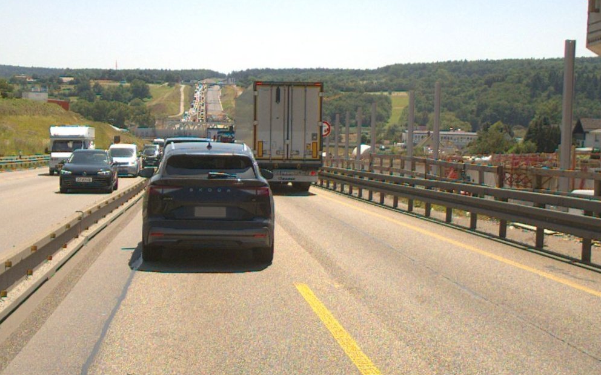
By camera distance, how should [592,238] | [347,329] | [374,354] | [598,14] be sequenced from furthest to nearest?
[598,14], [592,238], [347,329], [374,354]

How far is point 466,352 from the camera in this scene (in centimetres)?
776

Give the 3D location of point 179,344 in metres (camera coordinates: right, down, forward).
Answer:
(-0.95, 1.18, 7.68)

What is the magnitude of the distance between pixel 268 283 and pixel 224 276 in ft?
2.40

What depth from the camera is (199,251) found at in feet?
42.3

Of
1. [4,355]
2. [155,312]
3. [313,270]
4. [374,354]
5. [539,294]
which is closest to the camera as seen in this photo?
[4,355]

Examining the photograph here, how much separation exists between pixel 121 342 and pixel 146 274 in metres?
4.39

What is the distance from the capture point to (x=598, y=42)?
72.0ft

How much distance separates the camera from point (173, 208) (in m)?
12.5

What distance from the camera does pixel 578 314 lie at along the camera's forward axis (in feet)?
32.3

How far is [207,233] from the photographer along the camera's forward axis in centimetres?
1234

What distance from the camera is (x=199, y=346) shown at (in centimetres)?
779

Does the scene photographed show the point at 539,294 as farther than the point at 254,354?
Yes

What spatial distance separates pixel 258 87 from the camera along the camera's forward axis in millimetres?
35796

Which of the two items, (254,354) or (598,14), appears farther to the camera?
(598,14)

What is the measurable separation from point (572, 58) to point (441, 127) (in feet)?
50.7

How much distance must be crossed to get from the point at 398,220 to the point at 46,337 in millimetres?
15503

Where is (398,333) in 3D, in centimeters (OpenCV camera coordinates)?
(83, 119, 850)

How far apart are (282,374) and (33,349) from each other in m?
2.02

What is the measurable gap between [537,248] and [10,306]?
33.7ft

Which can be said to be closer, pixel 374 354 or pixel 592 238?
pixel 374 354

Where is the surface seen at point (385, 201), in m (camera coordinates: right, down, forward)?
(2.62, 0.42, 30.98)

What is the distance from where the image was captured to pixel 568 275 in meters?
13.0
